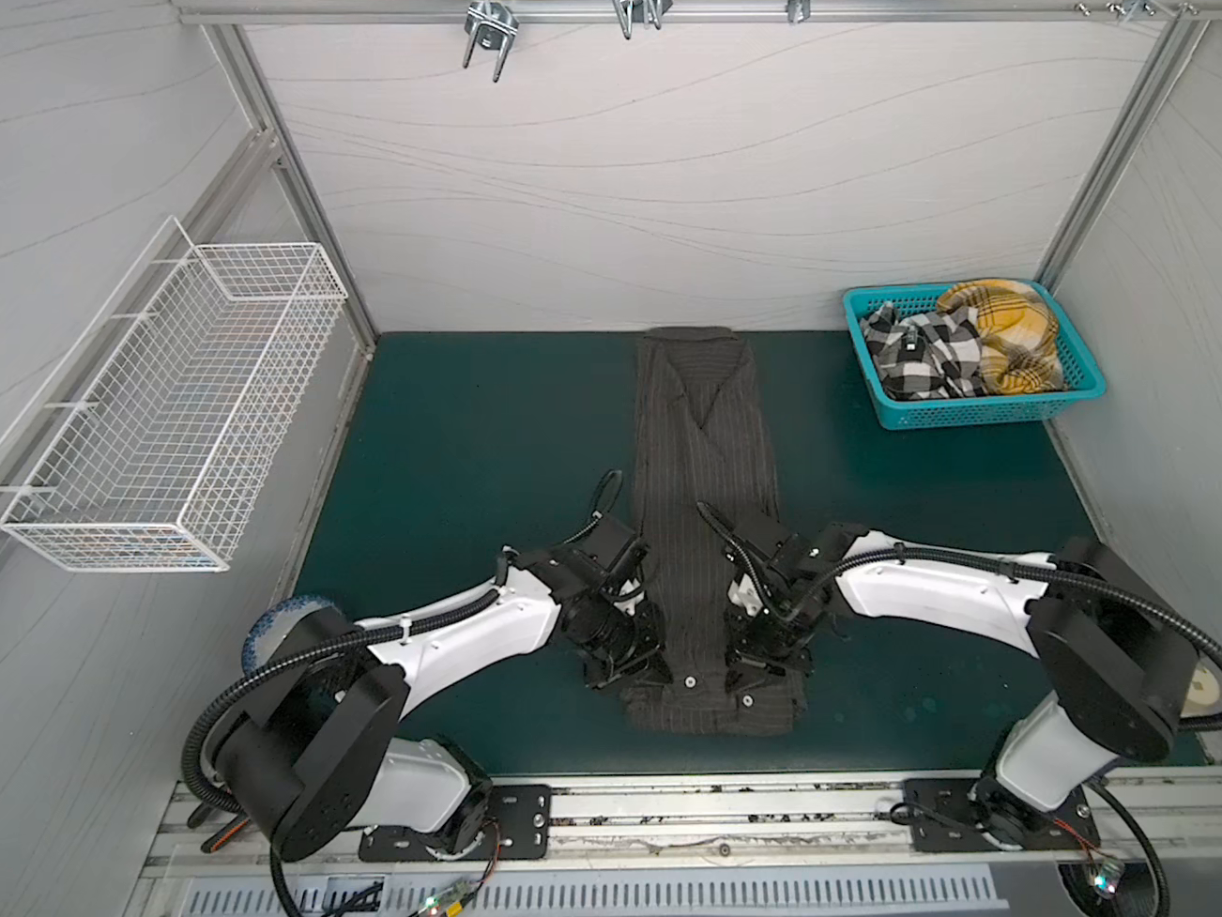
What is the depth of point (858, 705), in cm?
83.5
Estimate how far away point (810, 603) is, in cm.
63.4
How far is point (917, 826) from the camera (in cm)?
74.5
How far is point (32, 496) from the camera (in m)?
0.572
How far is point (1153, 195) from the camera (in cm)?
95.1
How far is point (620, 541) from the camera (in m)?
0.711
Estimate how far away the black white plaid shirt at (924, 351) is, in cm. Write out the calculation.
Physical size ≈ 18.3 cm
Endpoints: (867, 351), (981, 351)
Apparent size = 981 - 867 = 114 px
Focal length ≈ 690 px
Depth = focal length · physical size / apparent size = 690 · 18.3 / 114 = 110.8 cm
